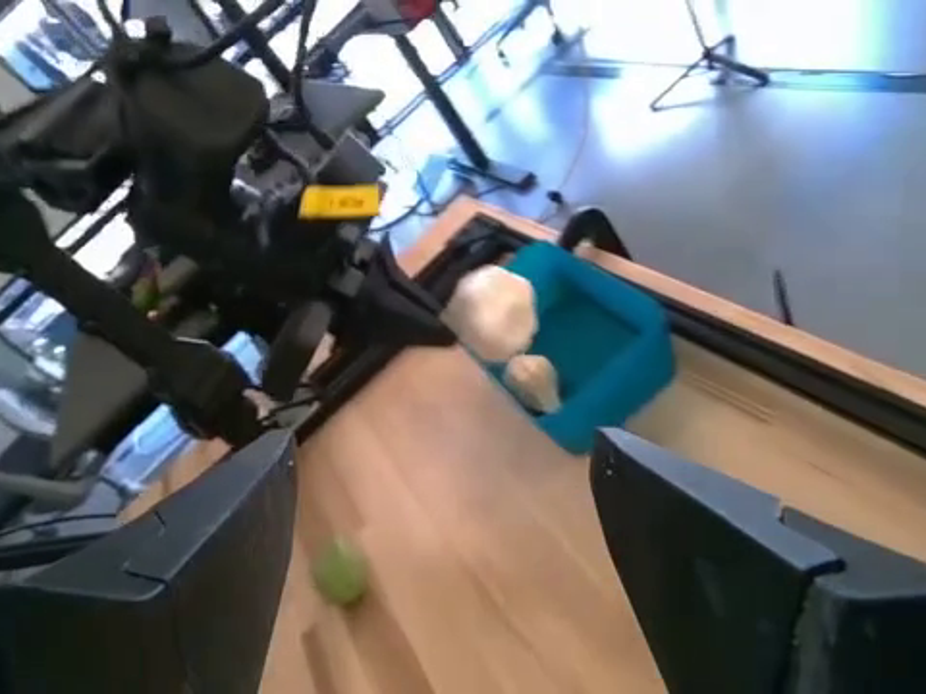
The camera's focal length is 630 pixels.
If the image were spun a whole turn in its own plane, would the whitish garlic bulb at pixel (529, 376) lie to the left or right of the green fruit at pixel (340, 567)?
Right.
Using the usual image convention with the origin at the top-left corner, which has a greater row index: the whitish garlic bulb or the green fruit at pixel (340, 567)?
The green fruit.
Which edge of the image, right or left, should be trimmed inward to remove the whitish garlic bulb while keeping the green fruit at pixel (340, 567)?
Right.
